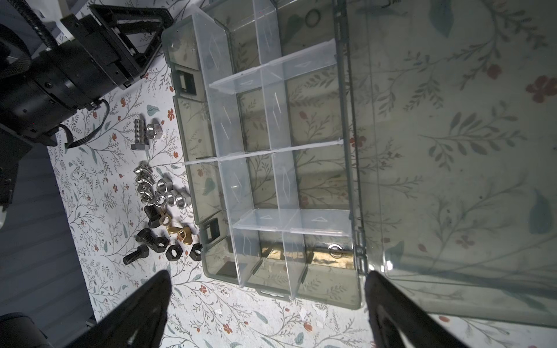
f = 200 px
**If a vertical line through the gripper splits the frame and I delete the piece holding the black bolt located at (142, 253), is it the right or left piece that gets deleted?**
Left.

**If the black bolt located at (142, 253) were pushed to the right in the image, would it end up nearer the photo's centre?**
Yes.

